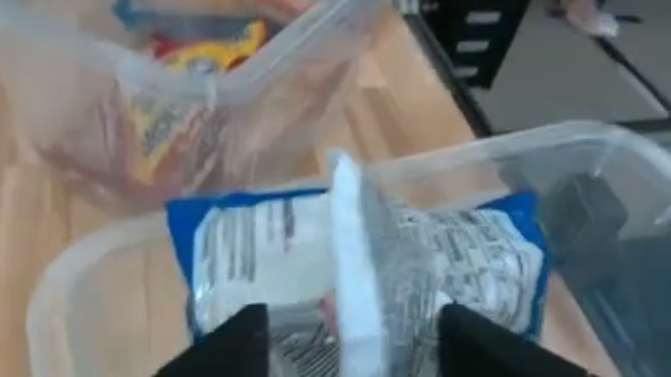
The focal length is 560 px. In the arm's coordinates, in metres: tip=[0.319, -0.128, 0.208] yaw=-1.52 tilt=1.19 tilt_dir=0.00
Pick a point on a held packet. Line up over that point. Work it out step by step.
Held packet: at (265, 265)
Going straight down, the gripper lands at: (354, 330)
Gap right in the image ≈ -0.018 m
Gap up in the image ≈ 0.013 m
Image right, in the arm's axes = (cos(yaw), sin(yaw)) = (cos(-1.52), sin(-1.52)) = (0.051, -0.999)
Image up, in the arm's axes = (-sin(yaw), cos(yaw)) = (0.999, 0.051)
Move = gap right * image right + gap up * image up = -0.018 * (0.051, -0.999) + 0.013 * (0.999, 0.051) = (0.012, 0.019) m
Target = tip + move = (0.319, -0.128) + (0.012, 0.019) = (0.331, -0.109) m
Length of the move = sqrt(0.012^2 + 0.019^2) = 0.022 m
Lined up already (within 0.02 m)? 0.022 >= 0.02, so no
